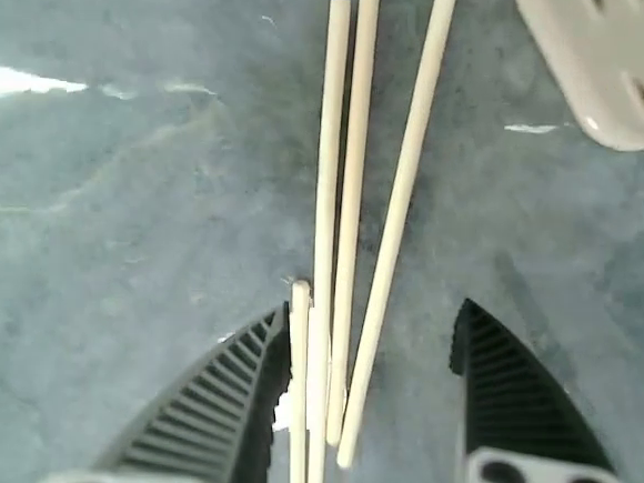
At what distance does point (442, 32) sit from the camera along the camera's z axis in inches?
5.74

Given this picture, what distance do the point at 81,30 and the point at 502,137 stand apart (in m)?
0.133

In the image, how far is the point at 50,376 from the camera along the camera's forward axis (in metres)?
0.180

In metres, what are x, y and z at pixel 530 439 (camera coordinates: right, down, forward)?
(0.034, 0.032, 0.081)

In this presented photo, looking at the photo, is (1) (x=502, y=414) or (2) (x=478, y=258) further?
(2) (x=478, y=258)

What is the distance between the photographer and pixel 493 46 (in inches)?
5.81

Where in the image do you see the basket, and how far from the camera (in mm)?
(627, 54), 116 mm

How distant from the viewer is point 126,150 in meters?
0.161

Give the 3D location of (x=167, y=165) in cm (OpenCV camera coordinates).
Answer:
(-5.0, -2.4, 16.1)

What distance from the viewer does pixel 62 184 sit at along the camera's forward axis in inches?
6.47

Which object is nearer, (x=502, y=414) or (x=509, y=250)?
(x=502, y=414)

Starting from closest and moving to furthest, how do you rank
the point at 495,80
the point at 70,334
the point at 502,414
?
the point at 502,414, the point at 495,80, the point at 70,334

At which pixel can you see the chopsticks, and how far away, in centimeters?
(349, 225), 16.0 centimeters

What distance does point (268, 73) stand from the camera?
153 millimetres

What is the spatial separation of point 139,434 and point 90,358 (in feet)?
0.347

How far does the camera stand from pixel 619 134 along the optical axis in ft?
0.474

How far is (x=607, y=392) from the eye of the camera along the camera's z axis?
172 mm

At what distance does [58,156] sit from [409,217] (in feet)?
0.375
